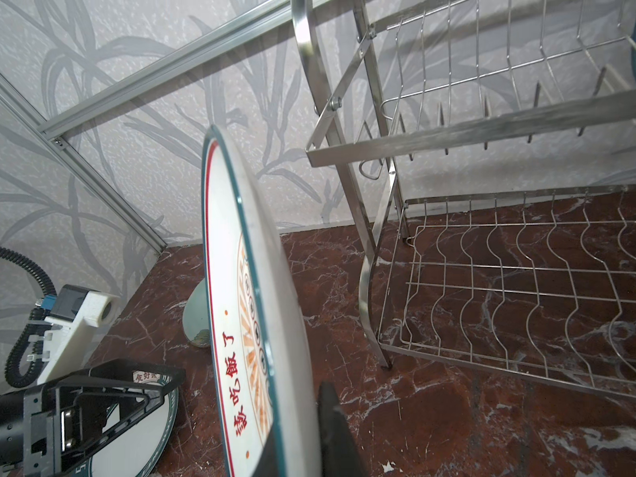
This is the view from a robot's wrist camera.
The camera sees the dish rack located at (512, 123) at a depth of 5 inches.
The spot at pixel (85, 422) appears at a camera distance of 9 inches.
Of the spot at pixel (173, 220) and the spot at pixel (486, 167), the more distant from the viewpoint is the spot at pixel (173, 220).
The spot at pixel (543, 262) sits 16 inches from the camera.
